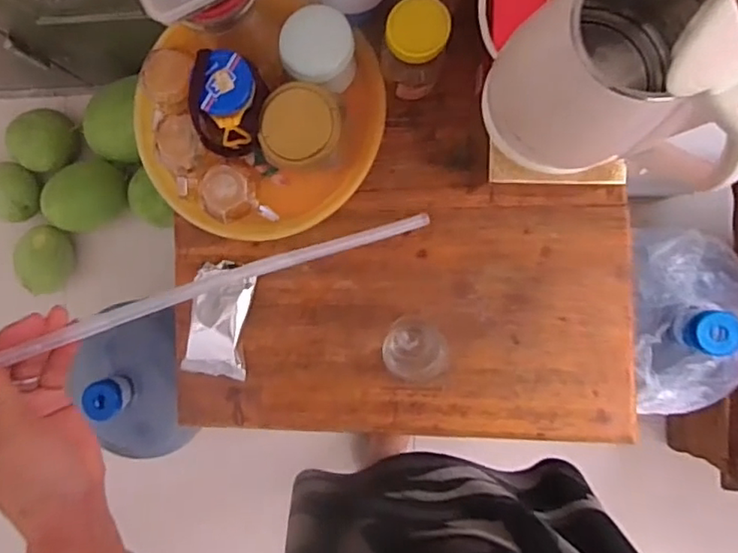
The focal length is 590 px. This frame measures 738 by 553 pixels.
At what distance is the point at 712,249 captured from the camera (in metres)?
0.890

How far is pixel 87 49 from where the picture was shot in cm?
104.0

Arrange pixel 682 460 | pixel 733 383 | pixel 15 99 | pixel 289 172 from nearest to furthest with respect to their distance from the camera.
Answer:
pixel 289 172 → pixel 733 383 → pixel 682 460 → pixel 15 99

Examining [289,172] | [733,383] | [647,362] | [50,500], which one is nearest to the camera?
[50,500]

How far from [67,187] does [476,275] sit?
854 mm

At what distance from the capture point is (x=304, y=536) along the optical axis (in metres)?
0.646

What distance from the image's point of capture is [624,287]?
74.9 centimetres

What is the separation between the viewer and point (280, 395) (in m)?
0.762

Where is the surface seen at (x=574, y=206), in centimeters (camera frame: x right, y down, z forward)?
(24.1, -8.6, 75.2)

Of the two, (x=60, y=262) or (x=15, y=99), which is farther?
(x=15, y=99)

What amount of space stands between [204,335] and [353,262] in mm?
211

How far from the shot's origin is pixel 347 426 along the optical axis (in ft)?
2.523

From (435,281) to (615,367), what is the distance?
0.226m

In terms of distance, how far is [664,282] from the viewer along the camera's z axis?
0.888m

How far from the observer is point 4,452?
305 millimetres

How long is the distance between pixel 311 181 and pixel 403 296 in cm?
18.8

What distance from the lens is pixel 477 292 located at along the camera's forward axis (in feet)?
2.530

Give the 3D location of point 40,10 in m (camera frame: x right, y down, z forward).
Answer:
(-0.502, -0.408, 0.813)

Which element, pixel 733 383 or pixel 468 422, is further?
pixel 733 383

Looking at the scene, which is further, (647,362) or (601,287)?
(647,362)

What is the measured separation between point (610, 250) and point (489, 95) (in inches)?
10.68

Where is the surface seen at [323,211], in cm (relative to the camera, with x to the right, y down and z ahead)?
(-5.9, -8.4, 74.6)

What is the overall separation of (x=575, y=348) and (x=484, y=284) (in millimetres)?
124
